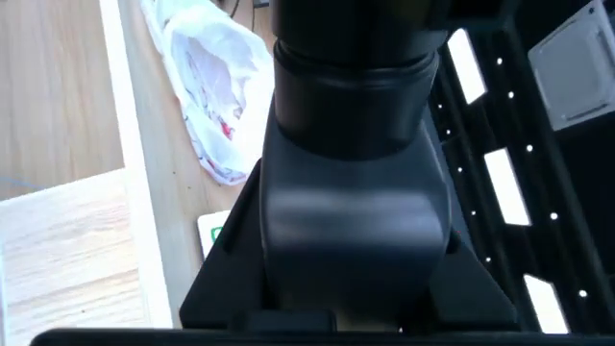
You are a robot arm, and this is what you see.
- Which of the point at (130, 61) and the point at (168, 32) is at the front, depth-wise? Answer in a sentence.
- Looking at the point at (130, 61) and the point at (168, 32), the camera sits closer to the point at (130, 61).
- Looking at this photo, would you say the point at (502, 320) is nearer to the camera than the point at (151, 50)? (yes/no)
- Yes.
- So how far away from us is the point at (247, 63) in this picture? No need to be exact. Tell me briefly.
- The point at (247, 63) is at a depth of 0.62 meters.
